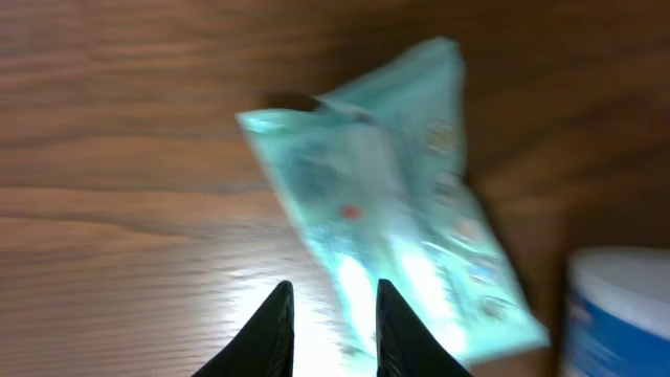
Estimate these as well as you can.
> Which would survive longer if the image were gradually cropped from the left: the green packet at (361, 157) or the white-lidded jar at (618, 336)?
the white-lidded jar
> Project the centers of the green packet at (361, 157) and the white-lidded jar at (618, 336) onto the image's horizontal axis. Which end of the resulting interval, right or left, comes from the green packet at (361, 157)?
left
